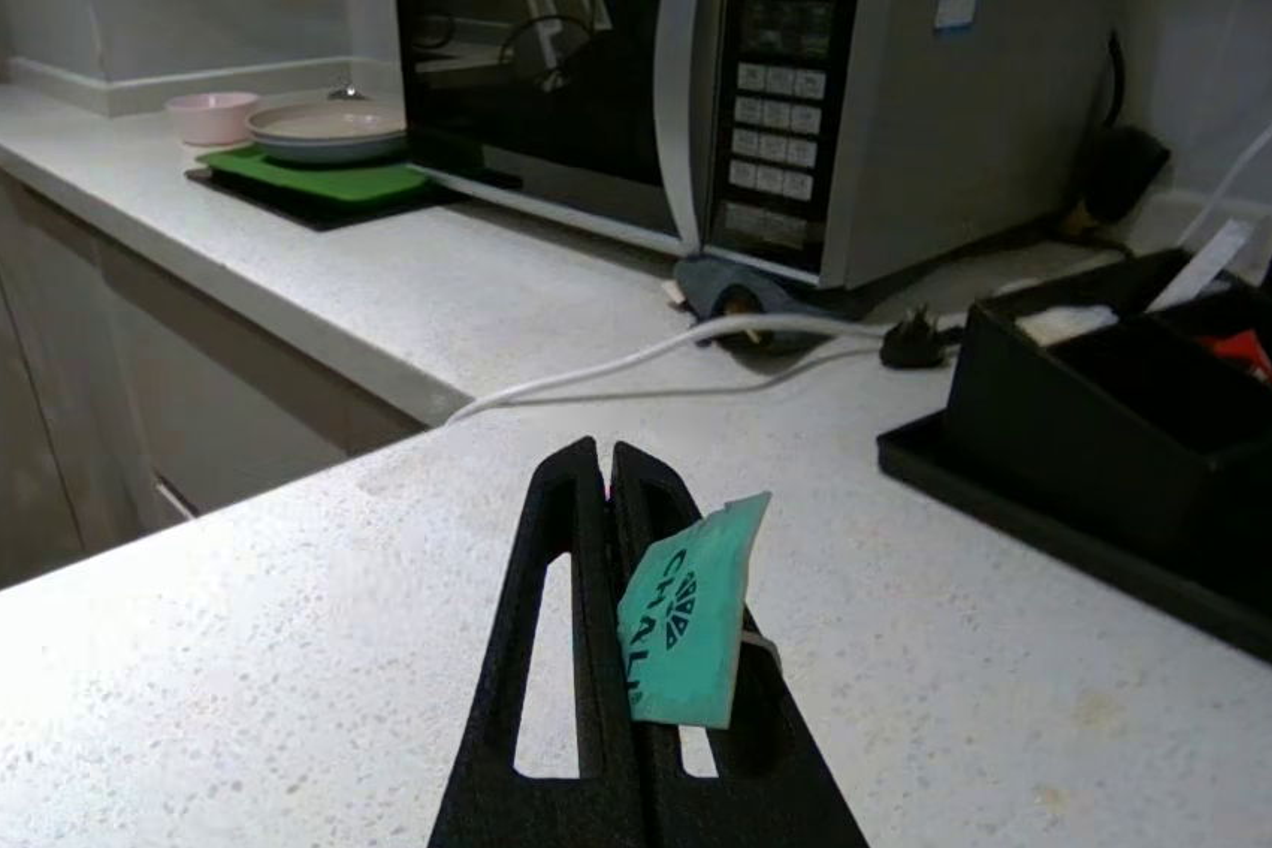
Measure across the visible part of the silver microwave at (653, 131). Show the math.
Actual size ≈ 56.3 cm
Endpoints: (410, 131), (1085, 131)
Size in the image = 1085 − 410 = 675 px
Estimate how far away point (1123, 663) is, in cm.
37.3
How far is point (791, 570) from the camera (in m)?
0.43
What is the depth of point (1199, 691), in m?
0.36
